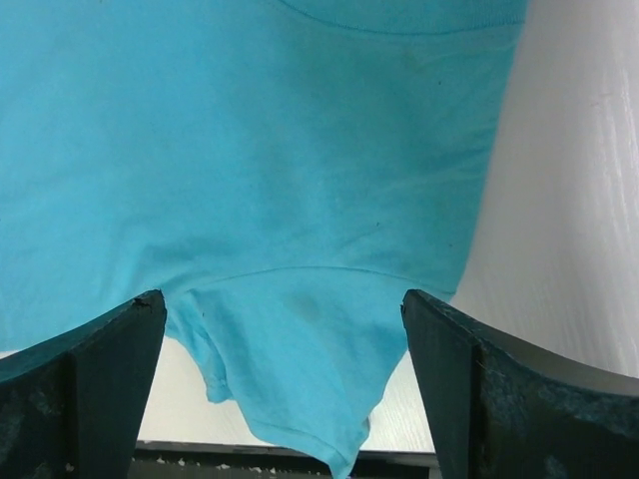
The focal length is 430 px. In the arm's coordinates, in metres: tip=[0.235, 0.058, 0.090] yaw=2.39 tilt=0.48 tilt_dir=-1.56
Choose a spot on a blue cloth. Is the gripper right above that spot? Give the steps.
Blue cloth: at (221, 152)
Where the gripper would land: (343, 196)
Offset right in the picture ~ -0.070 m
Offset up in the picture ~ 0.016 m
Picture right, in the arm's axes = (cos(yaw), sin(yaw)) = (cos(2.39), sin(2.39)) = (-0.731, 0.683)
Picture up, in the arm's axes = (-sin(yaw), cos(yaw)) = (-0.683, -0.731)
Move = offset right * picture right + offset up * picture up = -0.070 * (-0.731, 0.683) + 0.016 * (-0.683, -0.731) = (0.040, -0.060) m
New position = tip + move = (0.235, 0.058) + (0.040, -0.060) = (0.275, -0.002) m
Length of the move = sqrt(0.040**2 + (-0.060)**2) = 0.072 m
Lined up (within 0.02 m)? 0.072 >= 0.02, so no
